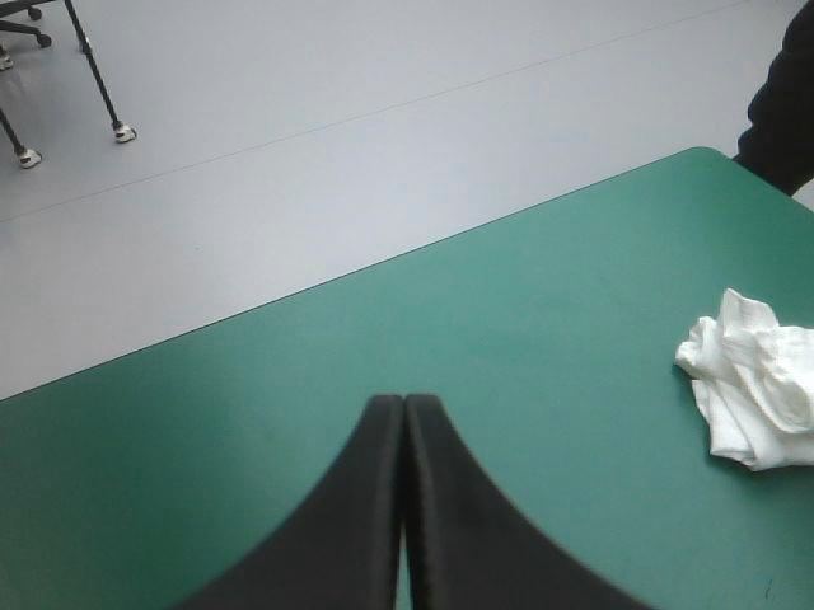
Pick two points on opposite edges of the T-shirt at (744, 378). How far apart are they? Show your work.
Actual span: about 17.2 cm
Endpoints: (744, 298), (744, 465)
Span in pixels = 465 - 298 = 167 px
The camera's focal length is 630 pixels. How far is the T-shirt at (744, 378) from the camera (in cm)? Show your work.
Depth = focal length * actual span / span in pixels = 630 * 17.2 / 167 = 64.9 cm
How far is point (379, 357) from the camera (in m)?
0.71
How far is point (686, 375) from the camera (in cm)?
67.0
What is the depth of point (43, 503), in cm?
60.2
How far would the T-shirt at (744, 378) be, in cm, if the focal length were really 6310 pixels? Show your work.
Depth = focal length * actual span / span in pixels = 6310 * 17.2 / 167 = 649.9 cm
